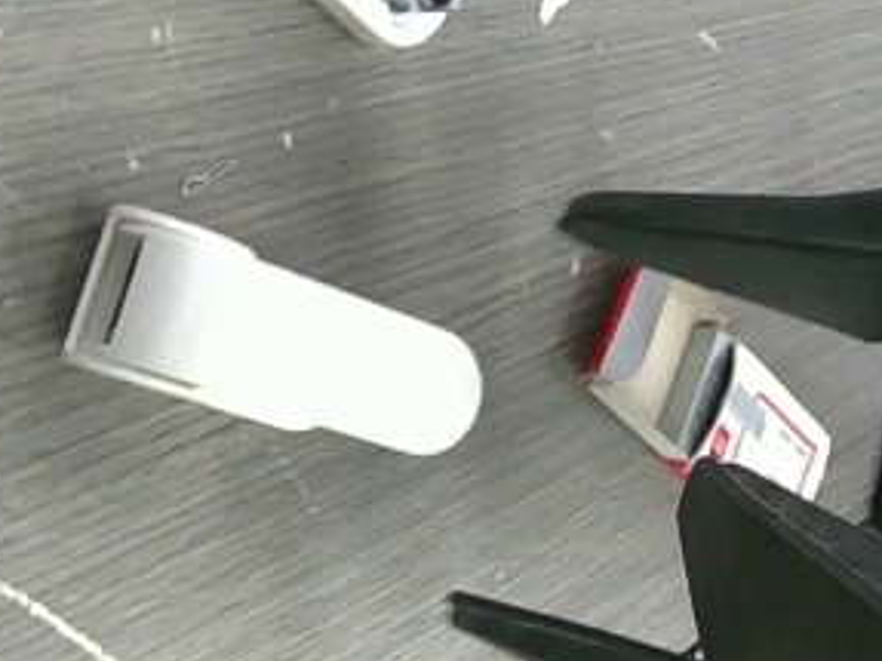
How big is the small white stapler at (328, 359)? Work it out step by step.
Physical span: about 7.0 cm
Endpoints: (86, 279), (476, 409)
Span in the image = sqrt((476 - 86)^2 + (409 - 279)^2) = 411 px
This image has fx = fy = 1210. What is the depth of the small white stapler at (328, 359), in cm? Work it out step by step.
Distance = focal length * physical span / span in the image = 1210 * 7.0 / 411 = 20.6 cm
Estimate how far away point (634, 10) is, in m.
0.296
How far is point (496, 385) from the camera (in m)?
0.283
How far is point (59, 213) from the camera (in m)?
0.203
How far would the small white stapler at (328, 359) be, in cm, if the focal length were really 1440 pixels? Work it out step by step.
Distance = focal length * physical span / span in the image = 1440 * 7.0 / 411 = 24.5 cm
